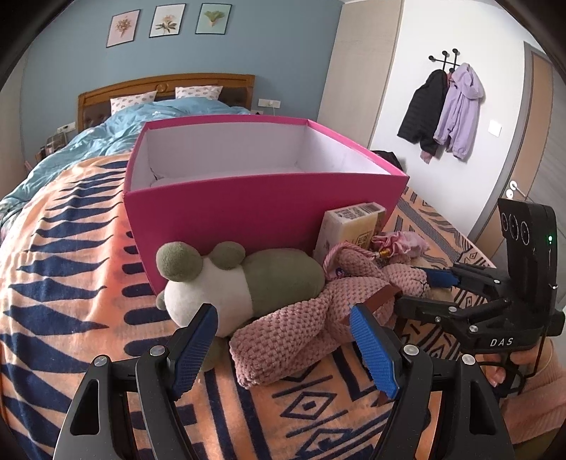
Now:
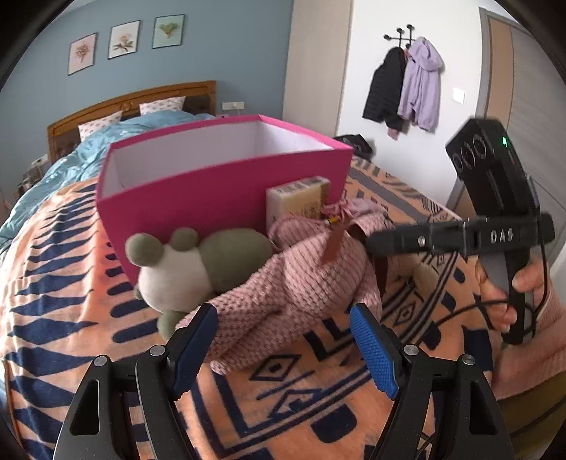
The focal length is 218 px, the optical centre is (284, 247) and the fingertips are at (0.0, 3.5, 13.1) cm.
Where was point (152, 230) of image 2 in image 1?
[190, 238]
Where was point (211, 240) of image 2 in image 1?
[259, 261]
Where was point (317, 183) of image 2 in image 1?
[375, 211]
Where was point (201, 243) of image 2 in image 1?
[246, 262]
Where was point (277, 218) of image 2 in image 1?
[332, 244]
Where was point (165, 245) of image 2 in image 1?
[204, 258]
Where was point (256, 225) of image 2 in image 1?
[305, 246]
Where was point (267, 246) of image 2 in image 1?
[320, 276]
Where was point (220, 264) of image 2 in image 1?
[269, 291]
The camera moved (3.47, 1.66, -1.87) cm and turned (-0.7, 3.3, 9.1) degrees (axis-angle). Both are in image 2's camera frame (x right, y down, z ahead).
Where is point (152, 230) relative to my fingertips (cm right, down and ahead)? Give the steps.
Match in image 1: (190, 238)
Lens distortion: too large to triangulate
Estimated depth ≈ 15.5 cm
Right of the camera ≈ -10.8 cm
Down from the camera ≈ -1.4 cm
Offset = (right, down, depth) - fingertips = (-10.8, -1.4, 15.5) - (0.0, 3.5, 13.1) = (-10.8, -4.9, 2.4) cm
Would the fingertips close on that exact spot? no
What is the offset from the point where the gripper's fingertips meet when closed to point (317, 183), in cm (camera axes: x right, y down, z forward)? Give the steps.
Match in image 1: (375, 211)
Lens distortion: too large to triangulate
Estimated depth ≈ 21.4 cm
Right of the camera ≈ 3.3 cm
Down from the camera ≈ -6.5 cm
Offset = (right, down, depth) - fingertips = (3.3, -6.5, 21.4) - (0.0, 3.5, 13.1) = (3.3, -10.0, 8.3) cm
Would the fingertips close on that exact spot? no
